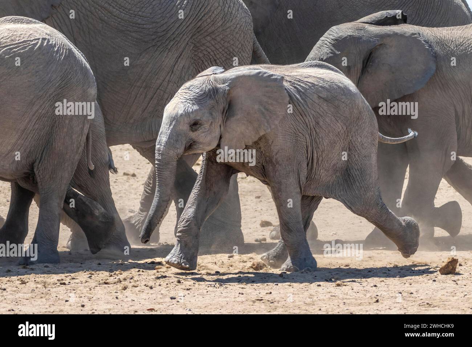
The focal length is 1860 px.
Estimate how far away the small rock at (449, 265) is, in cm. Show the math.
Edges: (456, 257), (441, 274)
True size ≈ 15.2 cm
Size in the image = √((456 - 441)² + (274 - 257)²) = 23 px
Distance from the camera = focal length · true size / size in the image = 1860 · 15.2 / 23 = 1229.2 cm
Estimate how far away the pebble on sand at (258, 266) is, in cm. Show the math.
Edges: (250, 266), (266, 266)
True size ≈ 12.1 cm
Size in the image = 266 - 250 = 16 px
Distance from the camera = focal length · true size / size in the image = 1860 · 12.1 / 16 = 1406.6 cm
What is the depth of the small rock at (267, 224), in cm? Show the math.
Edges: (259, 224), (272, 223)
True size ≈ 14.5 cm
Size in the image = √((272 - 259)² + (224 - 223)²) = 13 px
Distance from the camera = focal length · true size / size in the image = 1860 · 14.5 / 13 = 2074.6 cm
